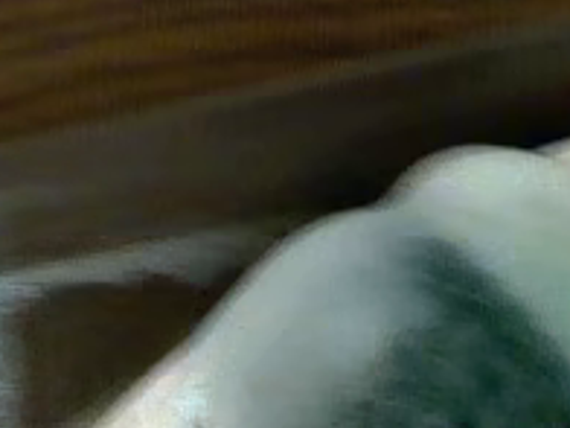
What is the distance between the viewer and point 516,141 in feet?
0.309

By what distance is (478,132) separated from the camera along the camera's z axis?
0.094 metres

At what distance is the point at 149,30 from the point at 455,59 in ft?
0.103

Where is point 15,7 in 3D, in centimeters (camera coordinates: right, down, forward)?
(-2.8, -2.1, 9.8)

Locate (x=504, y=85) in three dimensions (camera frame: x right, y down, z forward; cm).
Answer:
(2.2, -1.3, 9.3)

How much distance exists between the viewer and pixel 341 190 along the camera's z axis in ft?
0.315

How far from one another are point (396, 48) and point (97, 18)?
0.102 ft

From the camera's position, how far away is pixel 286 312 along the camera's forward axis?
86mm

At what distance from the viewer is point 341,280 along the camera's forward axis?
3.35 inches

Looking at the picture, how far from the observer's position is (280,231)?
0.097 meters

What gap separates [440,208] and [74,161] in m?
0.037

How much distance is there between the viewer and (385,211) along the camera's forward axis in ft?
0.289

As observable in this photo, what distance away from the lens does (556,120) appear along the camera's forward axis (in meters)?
0.094

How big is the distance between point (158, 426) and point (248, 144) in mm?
29

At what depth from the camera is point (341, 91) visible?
9.5cm

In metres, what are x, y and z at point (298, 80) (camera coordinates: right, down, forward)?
(0.001, -0.014, 0.097)
